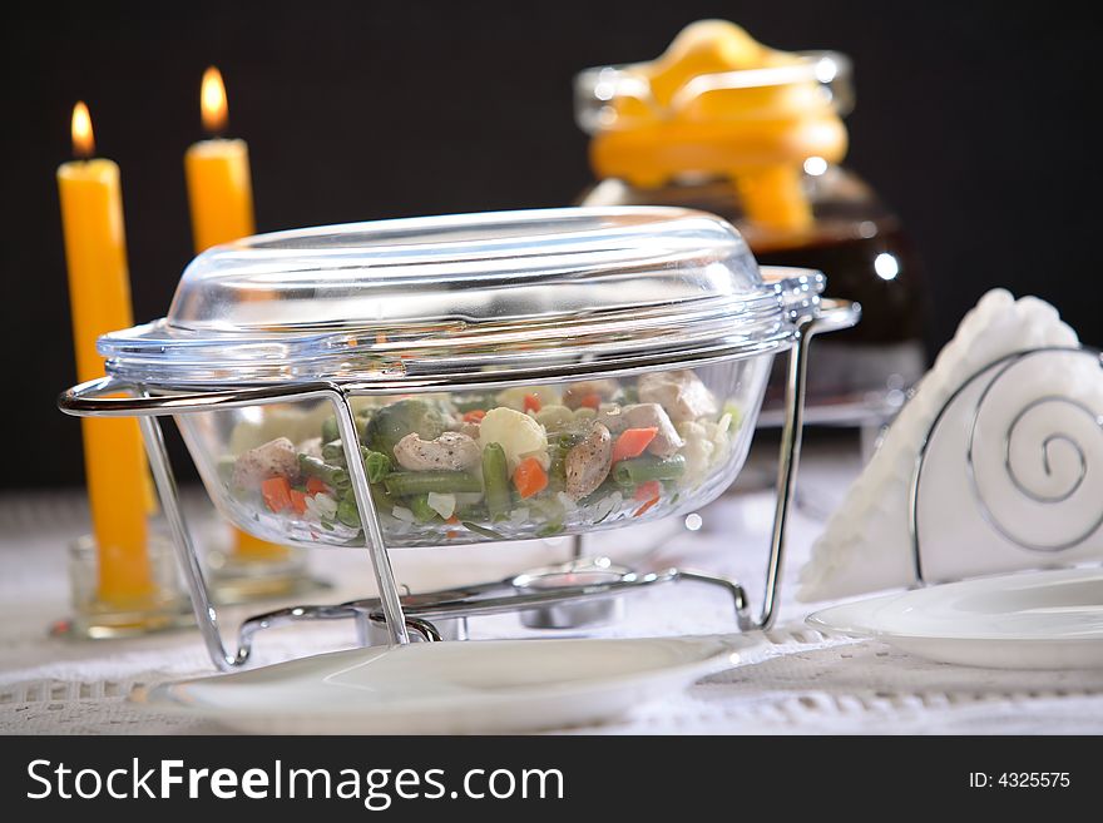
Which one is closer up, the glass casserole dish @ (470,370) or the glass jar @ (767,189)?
The glass casserole dish
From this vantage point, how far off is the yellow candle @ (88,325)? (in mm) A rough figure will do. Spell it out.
One thousand six millimetres
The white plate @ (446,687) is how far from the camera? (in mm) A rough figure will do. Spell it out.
Seven hundred forty-nine millimetres
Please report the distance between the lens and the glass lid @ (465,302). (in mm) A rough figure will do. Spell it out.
Seven hundred eighty-eight millimetres
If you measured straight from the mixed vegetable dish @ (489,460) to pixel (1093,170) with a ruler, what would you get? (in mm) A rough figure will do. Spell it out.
Eight hundred ninety-four millimetres
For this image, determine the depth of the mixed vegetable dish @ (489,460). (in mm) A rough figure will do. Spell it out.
Seven hundred eighty-eight millimetres
